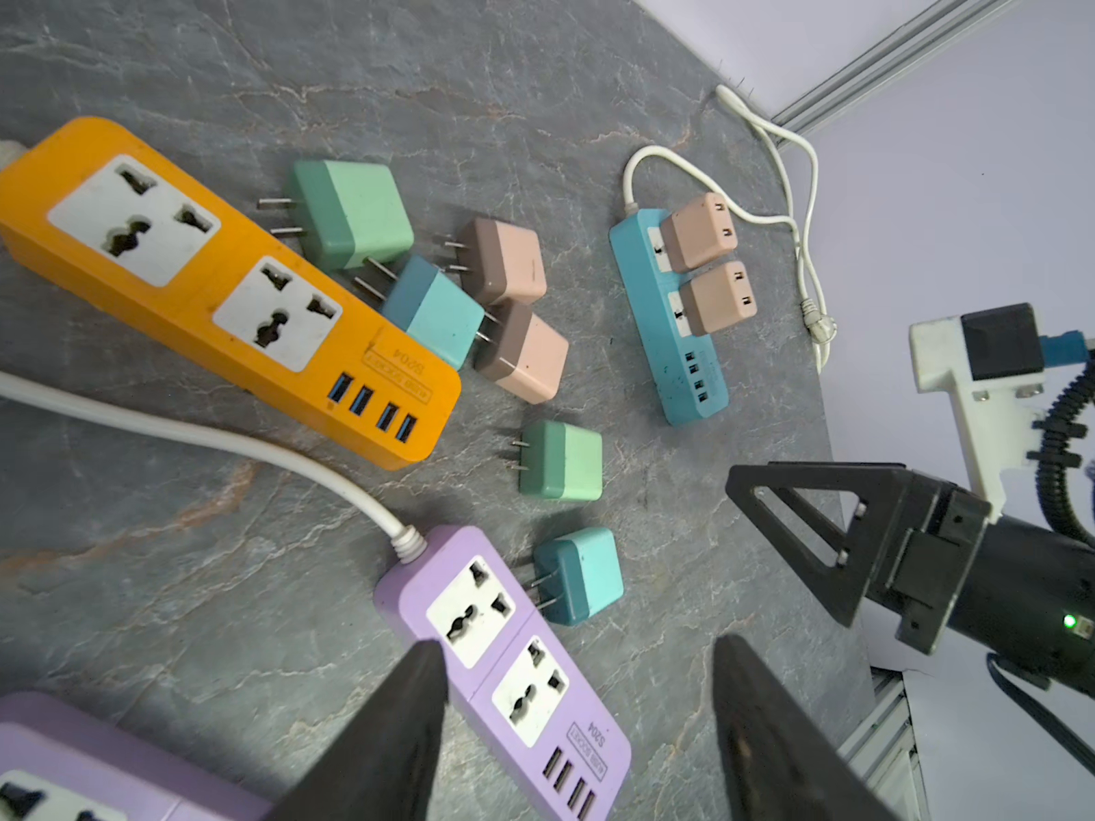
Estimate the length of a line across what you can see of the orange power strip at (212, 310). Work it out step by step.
Real size ≈ 5.4 cm
Edges: (187, 355), (260, 228)
Apparent size = √((260 - 187)² + (355 - 228)²) = 146 px
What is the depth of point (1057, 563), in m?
0.19
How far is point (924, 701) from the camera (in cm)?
56.8
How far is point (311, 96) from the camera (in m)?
0.24
